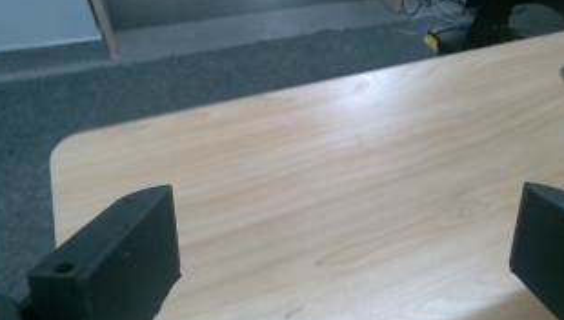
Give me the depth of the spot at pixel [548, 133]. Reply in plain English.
The depth is 376 millimetres.

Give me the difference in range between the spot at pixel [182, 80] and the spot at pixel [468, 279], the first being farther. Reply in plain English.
1063 millimetres behind.

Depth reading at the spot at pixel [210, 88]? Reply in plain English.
That's 1316 millimetres.

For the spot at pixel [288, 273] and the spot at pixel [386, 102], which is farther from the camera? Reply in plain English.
The spot at pixel [386, 102] is farther.

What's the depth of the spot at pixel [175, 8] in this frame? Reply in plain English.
About 1626 millimetres from the camera.

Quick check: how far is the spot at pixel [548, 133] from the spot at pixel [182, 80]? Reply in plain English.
Close to 1147 millimetres.

